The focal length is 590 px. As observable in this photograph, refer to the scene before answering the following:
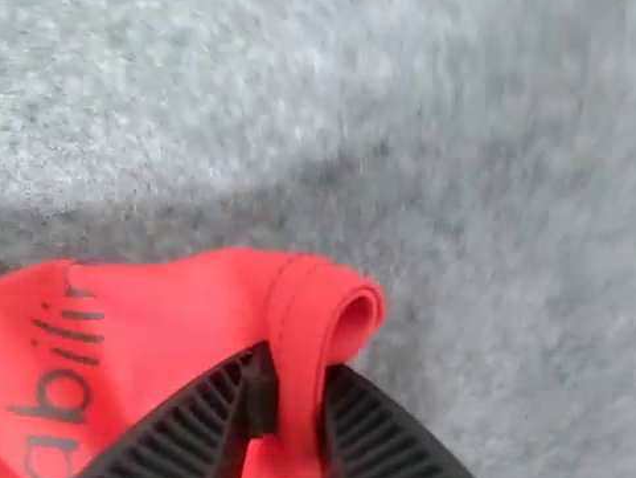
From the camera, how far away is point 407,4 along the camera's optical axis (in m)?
0.184

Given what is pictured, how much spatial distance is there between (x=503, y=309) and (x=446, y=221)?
0.034 meters

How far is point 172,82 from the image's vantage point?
0.608 ft

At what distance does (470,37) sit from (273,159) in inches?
2.78

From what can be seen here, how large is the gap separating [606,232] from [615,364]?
43mm

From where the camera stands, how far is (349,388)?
119 mm

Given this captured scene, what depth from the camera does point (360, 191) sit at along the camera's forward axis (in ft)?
0.613

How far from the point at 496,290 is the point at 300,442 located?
0.091m

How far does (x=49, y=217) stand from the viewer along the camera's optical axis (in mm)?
187

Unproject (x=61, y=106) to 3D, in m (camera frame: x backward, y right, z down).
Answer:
(-0.186, -0.078, -0.040)

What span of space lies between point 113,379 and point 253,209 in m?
0.065

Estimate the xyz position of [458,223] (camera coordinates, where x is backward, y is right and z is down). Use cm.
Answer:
(-18.7, 4.4, -0.5)

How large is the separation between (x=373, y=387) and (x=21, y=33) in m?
0.151

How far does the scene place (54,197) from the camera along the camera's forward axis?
0.187m

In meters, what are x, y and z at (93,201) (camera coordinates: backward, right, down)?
(-0.187, -0.070, -0.011)

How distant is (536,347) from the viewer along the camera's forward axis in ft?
0.623

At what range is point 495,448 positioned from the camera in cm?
19.1

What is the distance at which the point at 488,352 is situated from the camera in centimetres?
19.0
